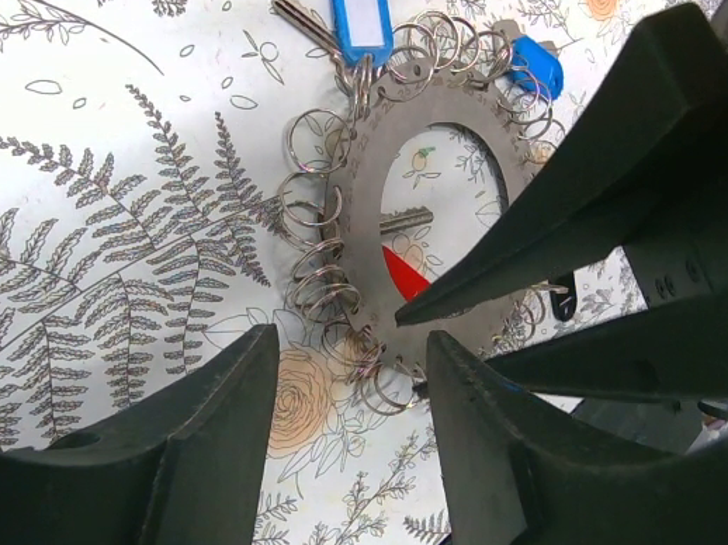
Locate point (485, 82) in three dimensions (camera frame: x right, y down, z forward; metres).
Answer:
(0.057, -0.089, 0.258)

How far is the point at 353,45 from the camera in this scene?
0.209 m

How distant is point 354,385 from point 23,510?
188mm

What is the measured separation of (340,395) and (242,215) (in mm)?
83

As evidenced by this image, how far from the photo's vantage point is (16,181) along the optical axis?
145mm

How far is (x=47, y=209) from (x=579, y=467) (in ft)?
0.497

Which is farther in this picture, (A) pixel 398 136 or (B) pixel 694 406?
(B) pixel 694 406

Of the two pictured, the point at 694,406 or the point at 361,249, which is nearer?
the point at 361,249

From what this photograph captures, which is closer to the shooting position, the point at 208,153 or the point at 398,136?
the point at 208,153

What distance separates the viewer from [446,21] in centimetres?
24.1

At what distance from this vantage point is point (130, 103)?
162 millimetres

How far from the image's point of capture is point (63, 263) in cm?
15.5

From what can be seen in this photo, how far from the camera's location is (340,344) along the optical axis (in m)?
0.220

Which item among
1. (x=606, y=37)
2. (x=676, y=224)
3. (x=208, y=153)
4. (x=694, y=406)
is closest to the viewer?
(x=676, y=224)

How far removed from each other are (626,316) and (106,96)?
150 mm

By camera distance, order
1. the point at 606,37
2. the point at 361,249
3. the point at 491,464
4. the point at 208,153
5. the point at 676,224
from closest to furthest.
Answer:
the point at 491,464 → the point at 676,224 → the point at 208,153 → the point at 361,249 → the point at 606,37

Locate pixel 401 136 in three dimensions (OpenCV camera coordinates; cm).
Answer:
(1.5, -5.6, 22.9)

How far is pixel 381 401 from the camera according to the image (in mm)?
236

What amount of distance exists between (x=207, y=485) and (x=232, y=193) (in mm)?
121

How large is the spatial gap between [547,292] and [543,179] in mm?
186

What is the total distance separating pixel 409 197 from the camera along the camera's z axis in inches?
9.31

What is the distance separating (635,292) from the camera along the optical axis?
0.376m

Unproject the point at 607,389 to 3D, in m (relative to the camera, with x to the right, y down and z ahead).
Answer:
(0.056, 0.027, 0.128)
